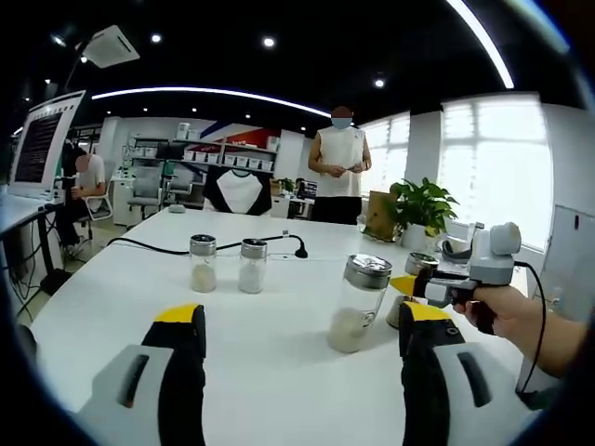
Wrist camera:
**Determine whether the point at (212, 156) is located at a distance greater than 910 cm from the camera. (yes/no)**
No

